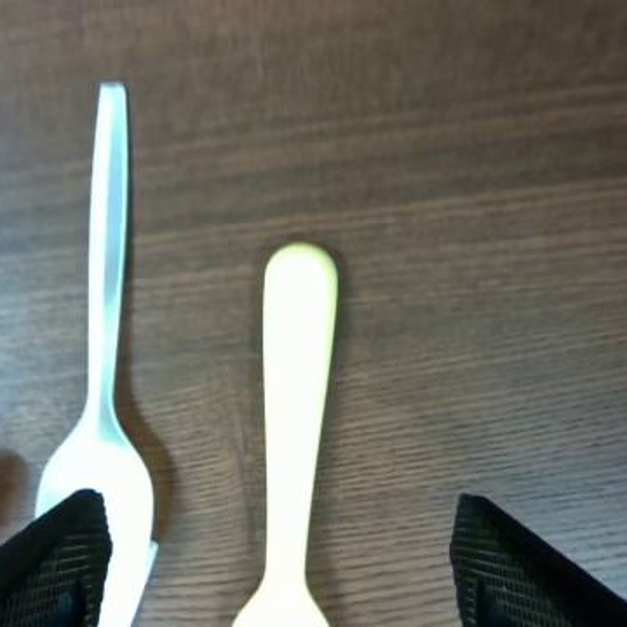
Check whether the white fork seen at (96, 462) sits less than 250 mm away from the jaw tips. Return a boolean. True
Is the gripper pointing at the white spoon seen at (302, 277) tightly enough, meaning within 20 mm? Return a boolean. True
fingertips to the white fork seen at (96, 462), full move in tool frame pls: Left by 60 mm, down by 50 mm, forward by 74 mm.
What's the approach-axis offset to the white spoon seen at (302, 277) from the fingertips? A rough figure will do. 94 mm.
